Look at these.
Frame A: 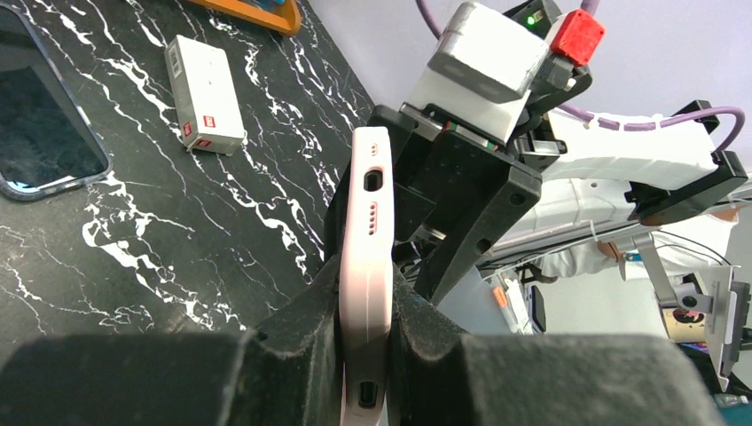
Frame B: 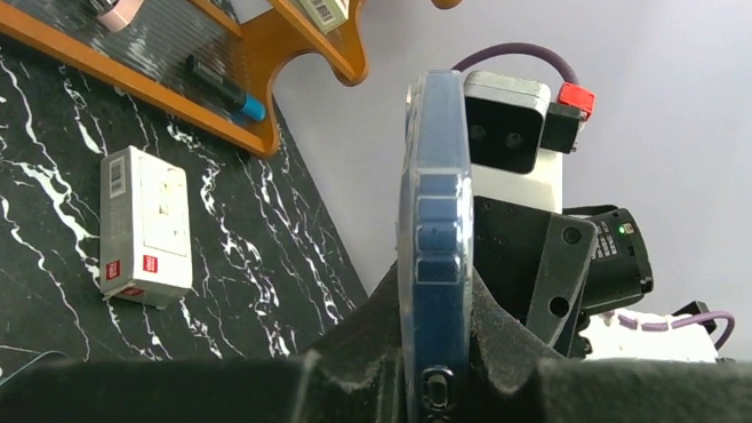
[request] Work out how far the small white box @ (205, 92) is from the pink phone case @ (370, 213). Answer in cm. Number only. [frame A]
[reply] 35.6
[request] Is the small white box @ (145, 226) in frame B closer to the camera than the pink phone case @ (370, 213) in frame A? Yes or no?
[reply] no
